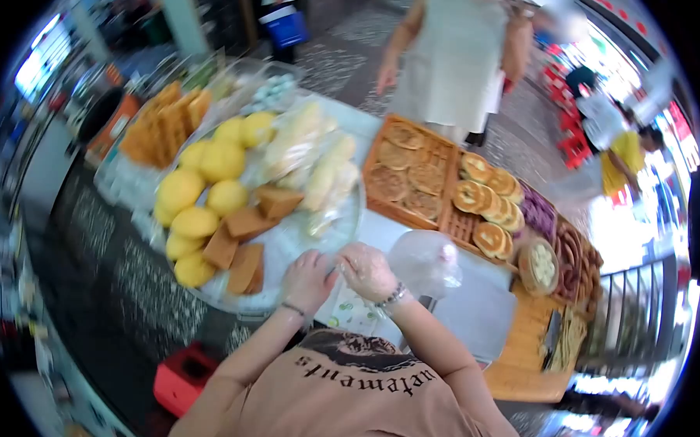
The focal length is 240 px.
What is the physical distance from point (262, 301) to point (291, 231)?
0.174 metres

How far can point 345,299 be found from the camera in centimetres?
67.6

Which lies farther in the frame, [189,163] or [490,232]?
[490,232]

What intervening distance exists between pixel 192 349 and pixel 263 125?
1471mm

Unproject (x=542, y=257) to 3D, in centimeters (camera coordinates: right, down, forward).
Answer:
(73.8, 13.9, 68.4)

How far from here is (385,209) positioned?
2.423 ft

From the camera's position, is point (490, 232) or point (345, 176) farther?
point (490, 232)

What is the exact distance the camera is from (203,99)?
0.513 meters

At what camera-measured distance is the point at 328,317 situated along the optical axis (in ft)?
2.153

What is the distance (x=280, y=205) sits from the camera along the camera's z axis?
46.4 cm

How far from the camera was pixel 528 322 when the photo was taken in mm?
677

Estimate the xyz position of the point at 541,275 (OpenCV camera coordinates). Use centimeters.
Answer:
(71.7, 20.4, 66.2)

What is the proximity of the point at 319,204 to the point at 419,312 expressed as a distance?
0.290 m

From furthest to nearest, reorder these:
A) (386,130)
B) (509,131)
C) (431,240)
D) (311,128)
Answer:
(509,131)
(386,130)
(311,128)
(431,240)

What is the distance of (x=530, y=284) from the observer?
0.662 metres

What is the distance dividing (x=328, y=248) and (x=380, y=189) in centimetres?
31.2

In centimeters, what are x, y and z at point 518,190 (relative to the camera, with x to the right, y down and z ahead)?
(67.2, -11.9, 77.7)

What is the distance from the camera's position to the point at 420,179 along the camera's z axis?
0.788 metres

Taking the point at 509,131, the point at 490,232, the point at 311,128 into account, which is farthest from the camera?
the point at 509,131

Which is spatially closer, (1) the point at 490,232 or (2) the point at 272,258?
(2) the point at 272,258

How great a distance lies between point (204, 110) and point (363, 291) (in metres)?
0.648

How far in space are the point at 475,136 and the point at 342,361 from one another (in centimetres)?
105.8

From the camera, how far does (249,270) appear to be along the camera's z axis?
43.3 centimetres
